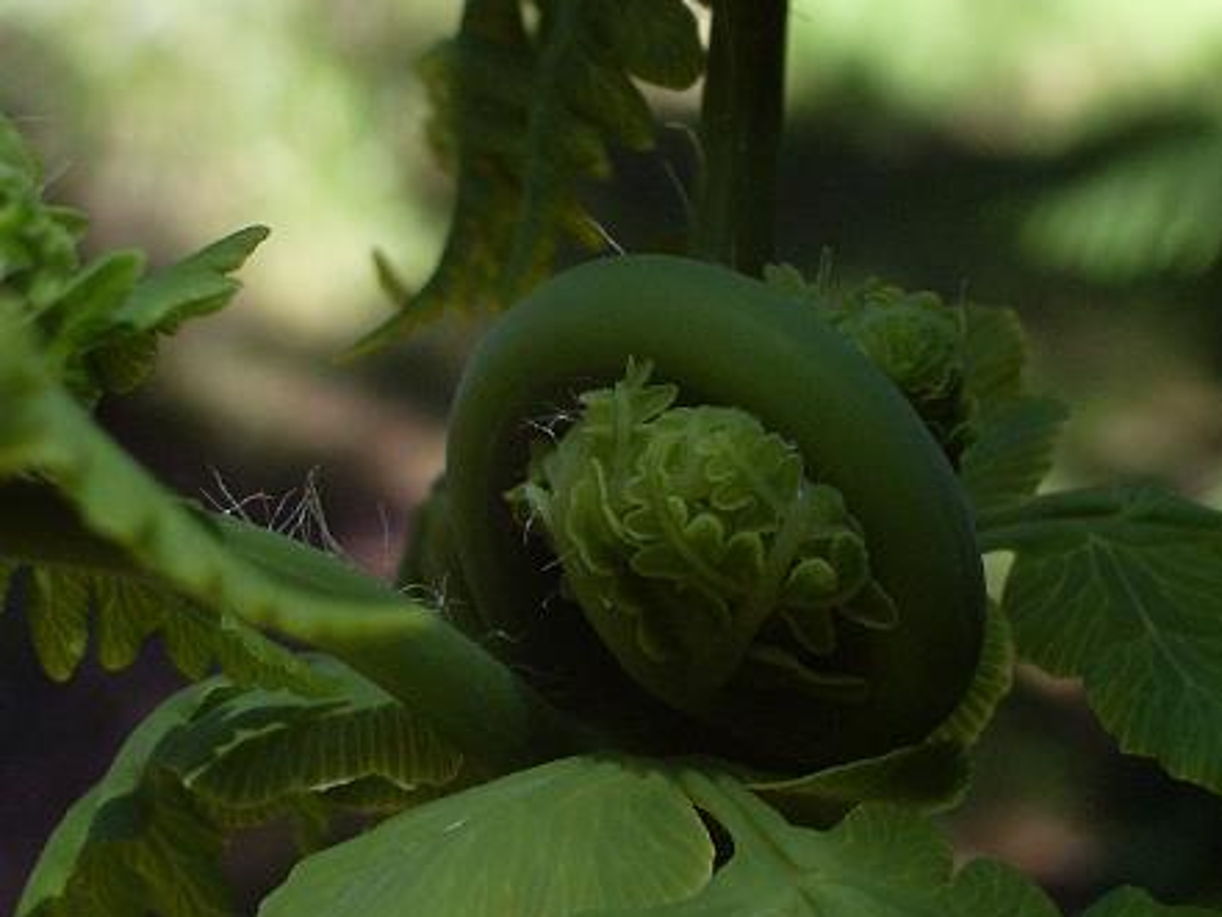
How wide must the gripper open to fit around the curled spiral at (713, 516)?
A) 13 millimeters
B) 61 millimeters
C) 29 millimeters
C
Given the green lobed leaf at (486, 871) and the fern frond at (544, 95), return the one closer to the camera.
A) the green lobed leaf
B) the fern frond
A
